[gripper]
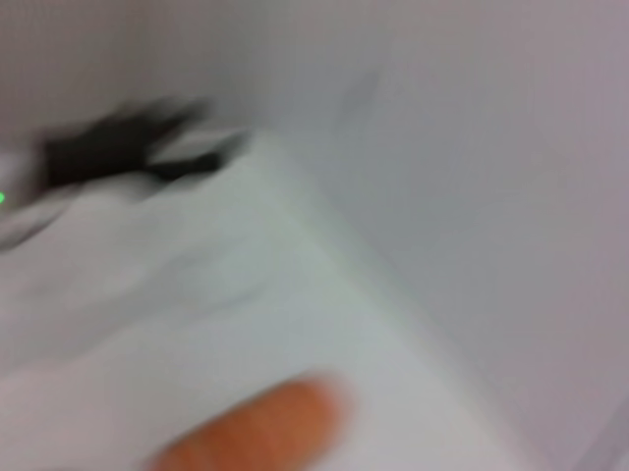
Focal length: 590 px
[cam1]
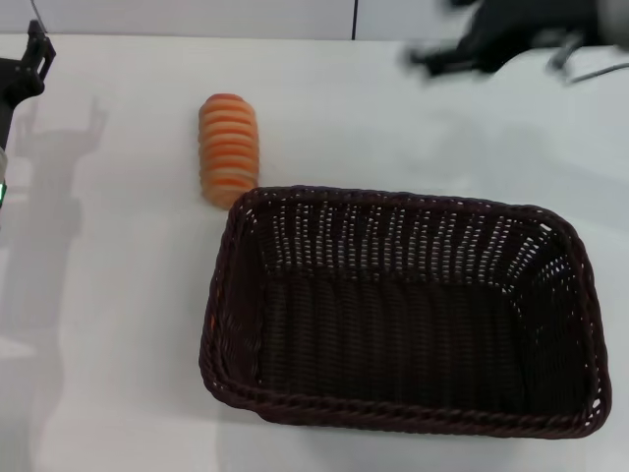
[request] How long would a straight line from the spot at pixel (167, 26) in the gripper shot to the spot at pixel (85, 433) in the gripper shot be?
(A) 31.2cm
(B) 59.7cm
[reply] (B) 59.7cm
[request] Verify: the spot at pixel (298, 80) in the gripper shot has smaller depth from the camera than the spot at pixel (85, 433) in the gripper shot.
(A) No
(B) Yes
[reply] (A) No
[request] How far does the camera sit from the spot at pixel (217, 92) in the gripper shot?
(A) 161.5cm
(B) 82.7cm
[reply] (B) 82.7cm
